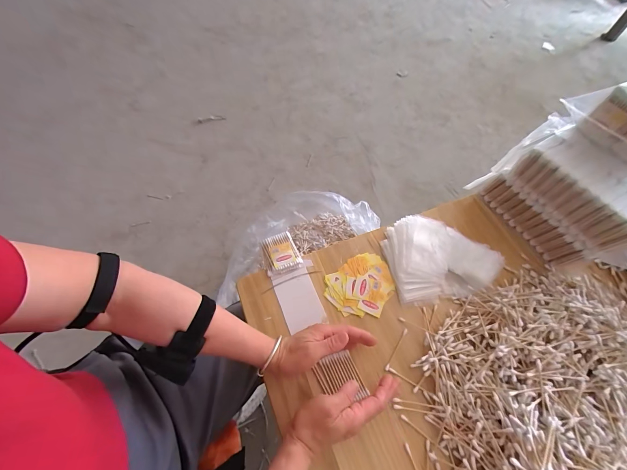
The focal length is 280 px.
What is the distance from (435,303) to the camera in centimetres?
45.1

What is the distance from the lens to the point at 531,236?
51.0 cm

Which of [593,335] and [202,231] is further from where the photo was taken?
[202,231]

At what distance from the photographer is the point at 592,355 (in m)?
0.390

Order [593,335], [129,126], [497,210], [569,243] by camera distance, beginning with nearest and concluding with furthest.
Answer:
[593,335]
[569,243]
[497,210]
[129,126]

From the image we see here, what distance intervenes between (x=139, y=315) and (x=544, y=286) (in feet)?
1.892

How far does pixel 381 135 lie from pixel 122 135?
4.202 ft

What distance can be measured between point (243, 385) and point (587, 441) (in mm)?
455

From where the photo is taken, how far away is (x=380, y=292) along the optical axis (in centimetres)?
45.7

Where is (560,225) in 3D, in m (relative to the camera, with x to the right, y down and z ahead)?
(0.396, -0.015, 0.456)

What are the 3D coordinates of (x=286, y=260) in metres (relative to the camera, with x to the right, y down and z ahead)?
(-0.045, 0.043, 0.473)

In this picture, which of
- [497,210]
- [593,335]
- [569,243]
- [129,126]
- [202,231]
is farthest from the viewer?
[129,126]

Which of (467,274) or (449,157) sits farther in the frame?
(449,157)

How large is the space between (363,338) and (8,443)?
32.8 cm

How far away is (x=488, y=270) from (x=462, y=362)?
150mm

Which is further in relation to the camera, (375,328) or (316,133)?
(316,133)

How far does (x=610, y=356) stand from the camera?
0.391m

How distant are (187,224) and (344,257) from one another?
835 mm

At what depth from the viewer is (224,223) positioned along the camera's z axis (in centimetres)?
109.3

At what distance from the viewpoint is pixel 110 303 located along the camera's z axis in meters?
0.280

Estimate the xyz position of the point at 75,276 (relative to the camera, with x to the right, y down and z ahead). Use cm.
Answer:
(-22.0, 3.8, 26.1)

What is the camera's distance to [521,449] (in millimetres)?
324

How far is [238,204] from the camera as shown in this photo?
1.144m
